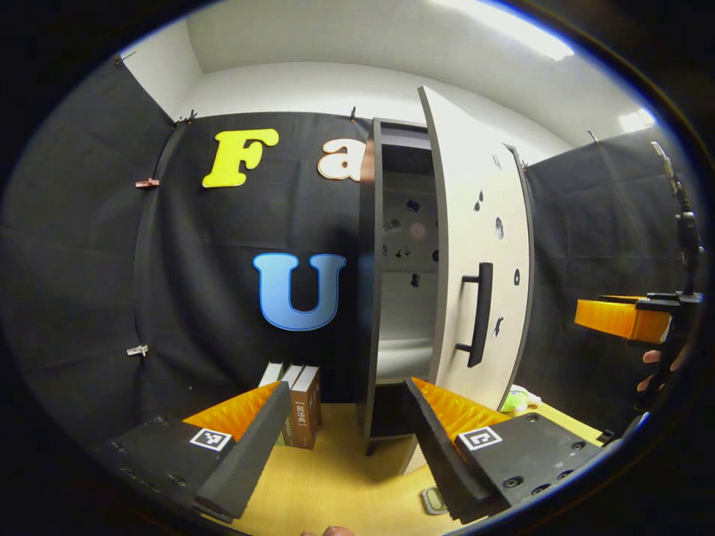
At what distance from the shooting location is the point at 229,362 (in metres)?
0.731

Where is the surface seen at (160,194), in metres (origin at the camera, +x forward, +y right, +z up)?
(0.624, -0.731, 0.320)

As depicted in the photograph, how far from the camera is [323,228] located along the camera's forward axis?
82.7cm

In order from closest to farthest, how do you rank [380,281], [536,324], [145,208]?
[380,281] → [145,208] → [536,324]

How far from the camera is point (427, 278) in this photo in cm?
75.3

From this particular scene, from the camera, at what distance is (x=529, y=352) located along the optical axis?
916mm

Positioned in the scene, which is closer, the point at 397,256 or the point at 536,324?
the point at 397,256

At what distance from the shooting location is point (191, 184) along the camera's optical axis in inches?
26.96

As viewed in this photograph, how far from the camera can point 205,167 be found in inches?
27.67

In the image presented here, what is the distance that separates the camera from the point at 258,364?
76.1cm

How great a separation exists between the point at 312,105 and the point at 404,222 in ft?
2.505

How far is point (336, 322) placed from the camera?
82.4cm

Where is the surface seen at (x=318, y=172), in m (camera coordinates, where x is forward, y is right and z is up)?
(0.830, -0.144, 0.414)

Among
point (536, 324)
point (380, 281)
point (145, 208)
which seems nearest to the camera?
point (380, 281)

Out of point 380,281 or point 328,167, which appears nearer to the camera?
point 380,281

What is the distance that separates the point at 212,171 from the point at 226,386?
3.134 feet

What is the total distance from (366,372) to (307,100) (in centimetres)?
122.4

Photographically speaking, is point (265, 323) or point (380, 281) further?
point (265, 323)

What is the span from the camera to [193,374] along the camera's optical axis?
0.674 meters

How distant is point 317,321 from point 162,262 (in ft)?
2.057

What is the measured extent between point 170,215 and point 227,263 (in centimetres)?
31.3

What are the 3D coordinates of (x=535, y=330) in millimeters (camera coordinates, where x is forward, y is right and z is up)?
(927, 918, -355)

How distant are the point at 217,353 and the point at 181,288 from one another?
0.991ft
